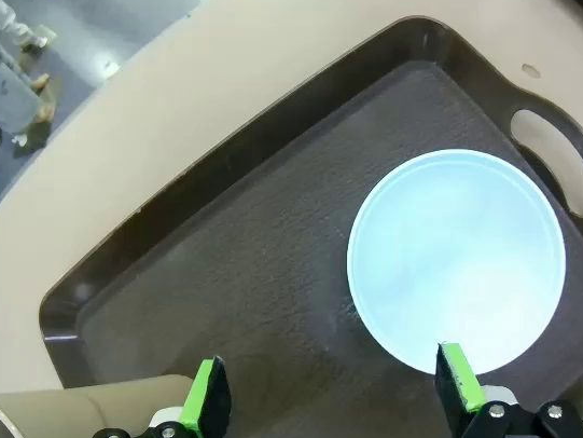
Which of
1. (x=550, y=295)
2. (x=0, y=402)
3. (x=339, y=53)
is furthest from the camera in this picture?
(x=339, y=53)

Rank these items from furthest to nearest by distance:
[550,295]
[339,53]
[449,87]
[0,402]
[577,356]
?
[339,53], [449,87], [577,356], [550,295], [0,402]

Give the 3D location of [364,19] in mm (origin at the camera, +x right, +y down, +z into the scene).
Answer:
(56, -156, 275)

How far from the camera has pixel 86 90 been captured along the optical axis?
151.4 cm

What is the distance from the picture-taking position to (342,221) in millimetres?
248

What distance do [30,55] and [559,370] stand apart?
96.50 inches

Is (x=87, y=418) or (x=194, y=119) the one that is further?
(x=194, y=119)

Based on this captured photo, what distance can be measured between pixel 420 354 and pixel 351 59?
0.188 m

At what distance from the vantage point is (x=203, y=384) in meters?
0.116

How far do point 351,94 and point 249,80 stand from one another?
81 millimetres

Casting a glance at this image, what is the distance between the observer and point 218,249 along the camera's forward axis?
26.4cm

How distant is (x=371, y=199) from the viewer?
188 millimetres

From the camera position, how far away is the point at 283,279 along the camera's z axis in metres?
0.250

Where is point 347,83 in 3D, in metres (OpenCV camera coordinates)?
(0.038, -0.093, 0.255)

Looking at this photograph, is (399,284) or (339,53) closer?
(399,284)

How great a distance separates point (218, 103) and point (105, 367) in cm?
22.5

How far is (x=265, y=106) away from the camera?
0.279 m

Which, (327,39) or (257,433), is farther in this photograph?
(327,39)

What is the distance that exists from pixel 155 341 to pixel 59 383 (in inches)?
4.72

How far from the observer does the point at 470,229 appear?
178mm

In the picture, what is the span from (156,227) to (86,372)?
0.134 meters

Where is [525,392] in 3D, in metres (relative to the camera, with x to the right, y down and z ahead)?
(0.149, 0.112, 0.202)

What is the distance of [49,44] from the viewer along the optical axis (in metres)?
1.684
